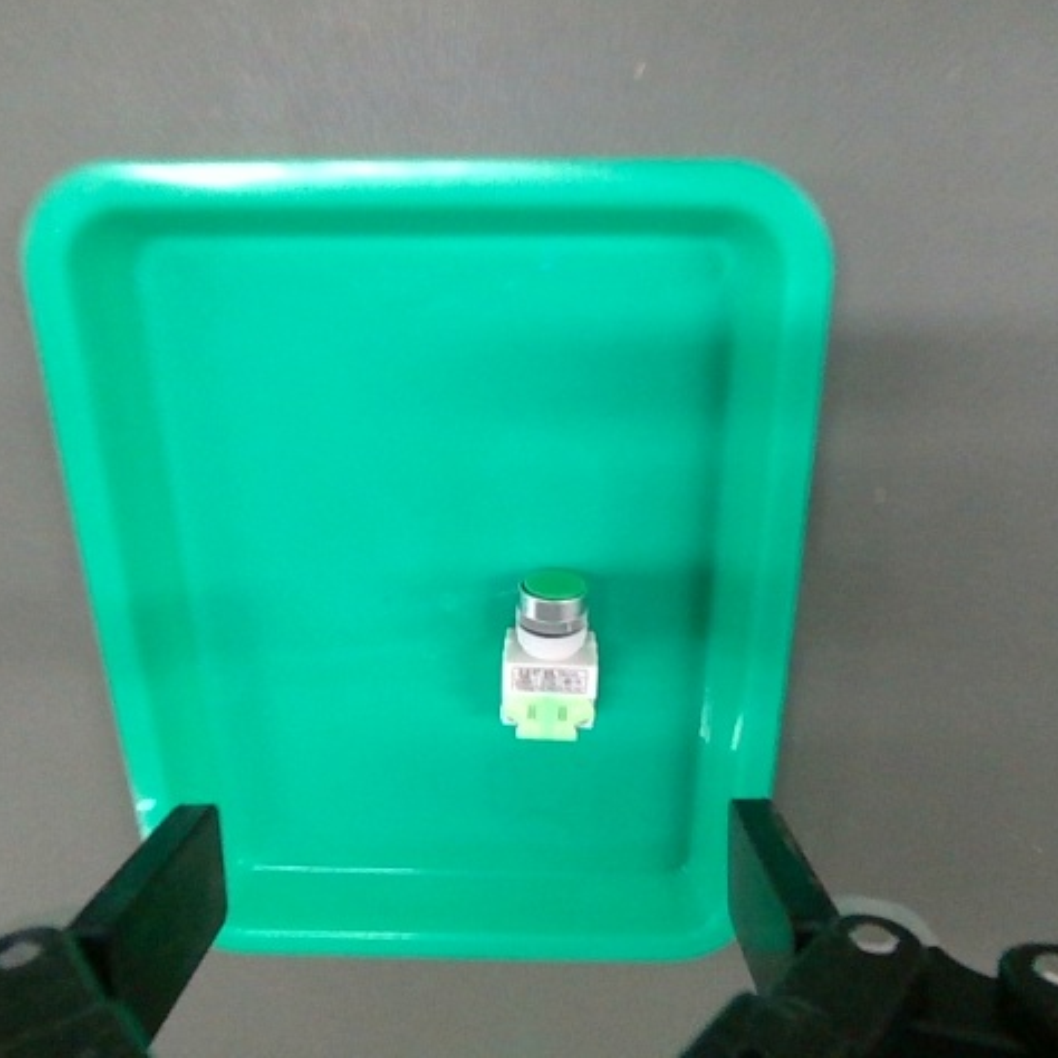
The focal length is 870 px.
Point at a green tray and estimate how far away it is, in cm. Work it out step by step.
Pixel: (360, 393)
Edge pixels: (83, 560), (800, 560)
Size in pixels = 800 - 83 = 717 px
True size: about 26.3 cm
Depth = focal length * true size / size in pixels = 870 * 26.3 / 717 = 31.9 cm
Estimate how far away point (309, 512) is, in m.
0.338
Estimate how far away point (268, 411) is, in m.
0.323
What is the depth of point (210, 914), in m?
0.145
